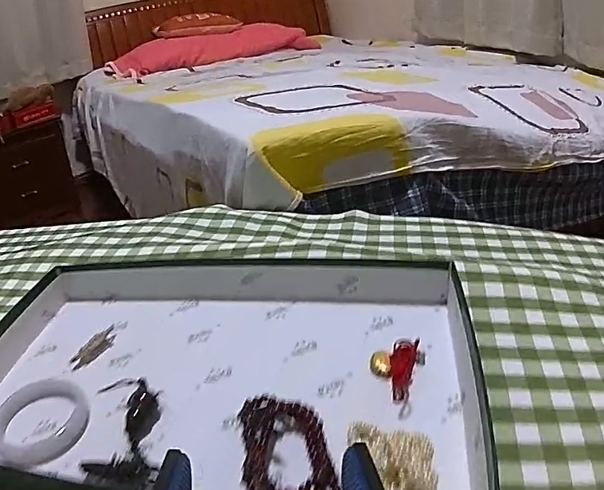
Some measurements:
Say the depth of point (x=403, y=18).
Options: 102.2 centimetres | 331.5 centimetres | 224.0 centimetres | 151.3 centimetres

224.0 centimetres

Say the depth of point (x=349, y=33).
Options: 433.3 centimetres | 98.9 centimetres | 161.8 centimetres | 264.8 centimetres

264.8 centimetres

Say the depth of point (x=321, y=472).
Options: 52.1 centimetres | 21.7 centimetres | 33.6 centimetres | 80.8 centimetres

21.7 centimetres

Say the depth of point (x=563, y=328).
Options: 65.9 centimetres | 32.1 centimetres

32.1 centimetres

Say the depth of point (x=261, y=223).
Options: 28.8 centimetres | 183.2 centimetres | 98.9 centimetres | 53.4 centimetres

53.4 centimetres

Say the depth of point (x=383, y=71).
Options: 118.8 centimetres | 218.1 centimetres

118.8 centimetres

